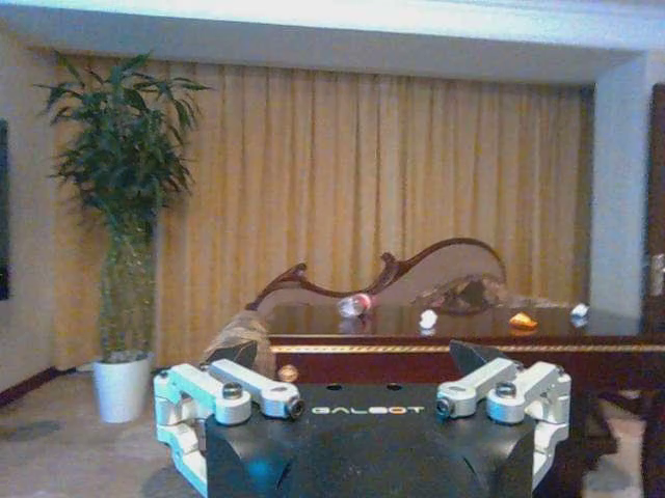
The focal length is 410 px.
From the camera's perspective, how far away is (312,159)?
10.281 ft

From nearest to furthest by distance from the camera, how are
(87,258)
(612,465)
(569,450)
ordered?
(569,450), (612,465), (87,258)

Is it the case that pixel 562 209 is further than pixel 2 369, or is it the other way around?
pixel 562 209

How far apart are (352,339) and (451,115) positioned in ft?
8.992

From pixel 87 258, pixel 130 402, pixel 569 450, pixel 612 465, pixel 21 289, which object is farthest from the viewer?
pixel 87 258

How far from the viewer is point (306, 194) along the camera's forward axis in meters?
3.133

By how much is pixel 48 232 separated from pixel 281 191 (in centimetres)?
168.2

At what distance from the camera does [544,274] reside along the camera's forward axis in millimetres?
3355

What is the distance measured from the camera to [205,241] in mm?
3075

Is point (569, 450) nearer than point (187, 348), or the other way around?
point (569, 450)

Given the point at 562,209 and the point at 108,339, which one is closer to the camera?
the point at 108,339

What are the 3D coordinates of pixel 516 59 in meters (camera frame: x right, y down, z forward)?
(1.226, -1.313, 2.727)

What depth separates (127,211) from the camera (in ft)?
7.661

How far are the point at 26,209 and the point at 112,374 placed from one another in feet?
4.294

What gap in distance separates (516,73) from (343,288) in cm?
205.0

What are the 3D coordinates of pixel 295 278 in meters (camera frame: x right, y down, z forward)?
(-0.248, 0.153, 2.607)

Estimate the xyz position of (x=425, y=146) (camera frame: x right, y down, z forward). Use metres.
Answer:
(0.721, -0.857, 3.239)

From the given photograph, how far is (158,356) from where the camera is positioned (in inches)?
119.91

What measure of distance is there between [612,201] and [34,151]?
3.923 m

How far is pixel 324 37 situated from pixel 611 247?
7.705ft

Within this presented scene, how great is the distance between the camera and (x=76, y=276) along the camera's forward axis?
2.984 meters

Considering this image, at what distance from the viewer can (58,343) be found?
2.970 meters

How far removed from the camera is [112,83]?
229.9 centimetres
